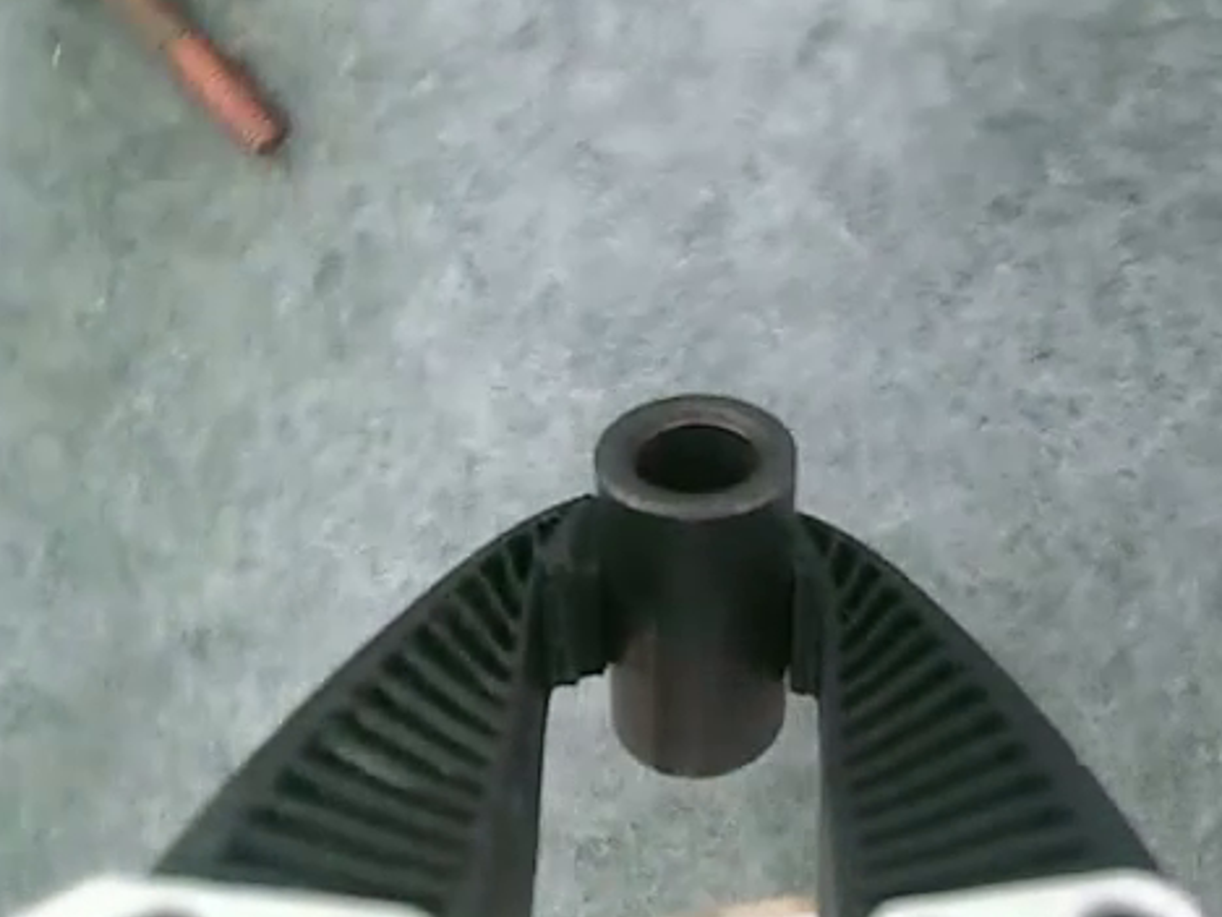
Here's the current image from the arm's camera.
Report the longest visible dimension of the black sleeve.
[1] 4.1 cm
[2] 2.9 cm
[1]
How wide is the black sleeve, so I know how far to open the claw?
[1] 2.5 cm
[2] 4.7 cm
[1]
